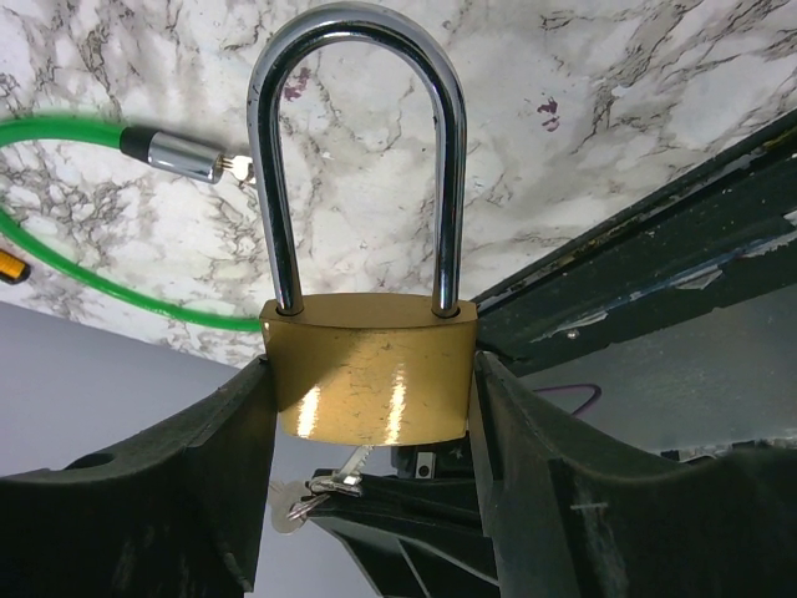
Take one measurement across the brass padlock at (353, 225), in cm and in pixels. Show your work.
Real span ≈ 4.7 cm
Edges: (265, 230), (460, 219)
Apparent span = √((460 - 265)² + (230 - 219)²) = 195 px
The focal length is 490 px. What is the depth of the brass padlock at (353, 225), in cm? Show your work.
Depth = focal length · real span / apparent span = 490 · 4.7 / 195 = 11.8 cm
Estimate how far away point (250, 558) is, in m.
0.113
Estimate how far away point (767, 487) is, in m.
0.040
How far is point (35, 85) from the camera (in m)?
0.279
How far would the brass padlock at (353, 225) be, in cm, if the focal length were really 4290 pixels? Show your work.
Depth = focal length · real span / apparent span = 4290 · 4.7 / 195 = 103.4 cm
